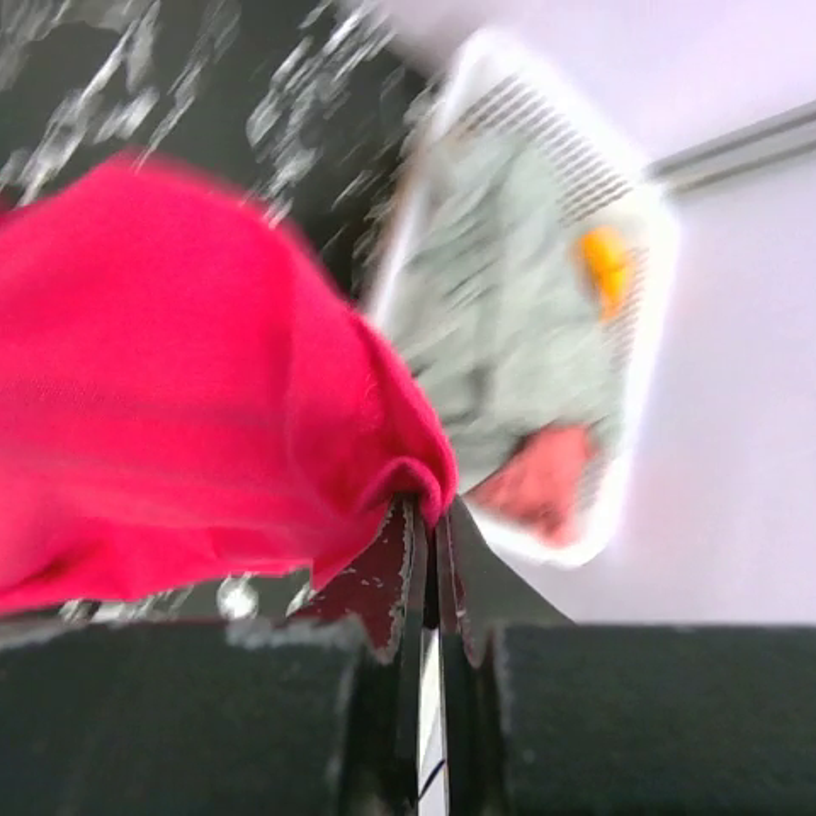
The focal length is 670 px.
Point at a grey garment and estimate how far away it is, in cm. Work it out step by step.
Location: (497, 332)
Edges: (440, 143), (530, 432)
Apparent size = √((530 − 440)² + (432 − 143)²) = 303 px
Physical size ≈ 21.7 cm
Depth = focal length × physical size / apparent size = 670 × 21.7 / 303 = 48.0 cm
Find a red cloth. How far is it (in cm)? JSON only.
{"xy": [138, 400], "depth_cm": 14.3}
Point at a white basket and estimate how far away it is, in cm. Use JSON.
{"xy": [502, 89], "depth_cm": 51.5}
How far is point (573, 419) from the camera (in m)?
0.515
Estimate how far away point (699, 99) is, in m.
0.527
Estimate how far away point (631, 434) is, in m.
0.560
